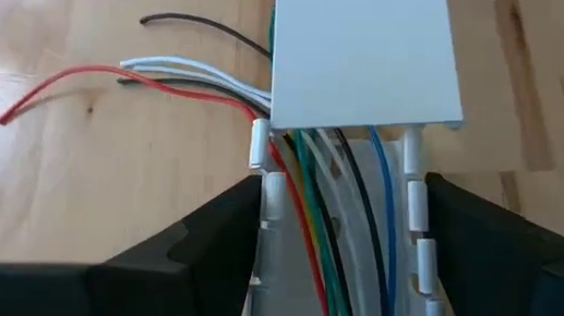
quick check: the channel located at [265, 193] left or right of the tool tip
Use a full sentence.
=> Aligning the TCP with the channel located at [265, 193] requires a shift to the left.
